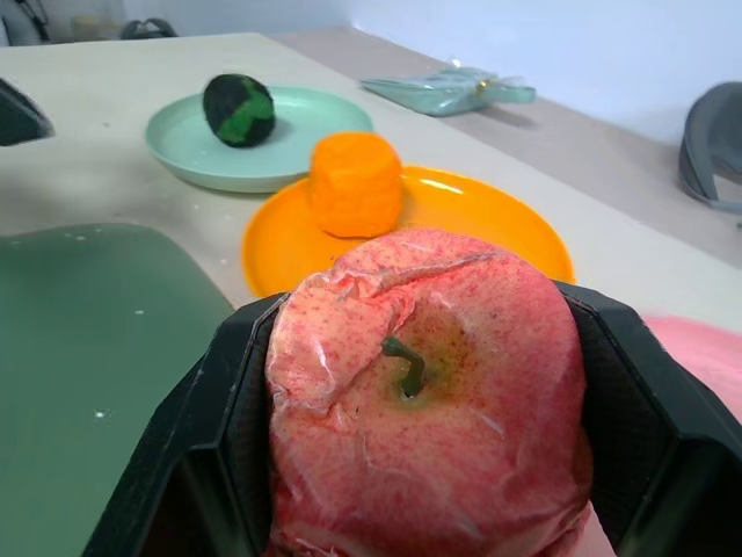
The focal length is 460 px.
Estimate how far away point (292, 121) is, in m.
0.44
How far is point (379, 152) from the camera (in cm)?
28.8
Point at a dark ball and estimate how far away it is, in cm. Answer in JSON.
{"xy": [238, 103], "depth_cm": 37.6}
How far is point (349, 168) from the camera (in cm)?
27.6
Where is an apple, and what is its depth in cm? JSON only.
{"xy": [426, 377], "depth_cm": 7.0}
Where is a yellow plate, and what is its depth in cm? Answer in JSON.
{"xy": [284, 246], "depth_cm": 28.8}
